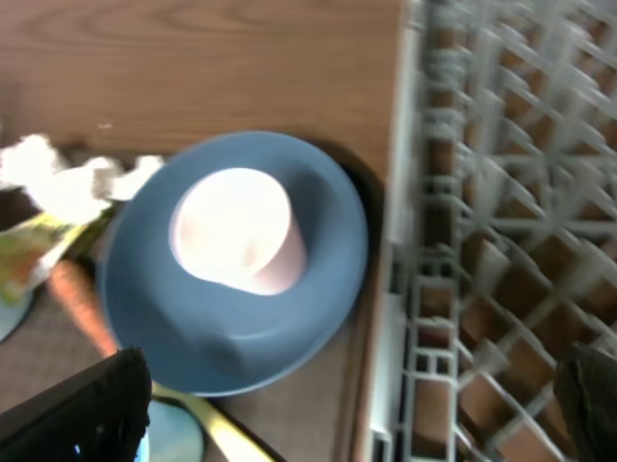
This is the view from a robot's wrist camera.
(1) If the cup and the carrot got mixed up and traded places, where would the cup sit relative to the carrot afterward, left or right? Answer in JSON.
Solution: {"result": "left"}
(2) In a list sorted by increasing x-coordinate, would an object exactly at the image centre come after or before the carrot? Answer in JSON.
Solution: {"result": "after"}
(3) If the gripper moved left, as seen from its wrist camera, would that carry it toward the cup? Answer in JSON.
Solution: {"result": "yes"}
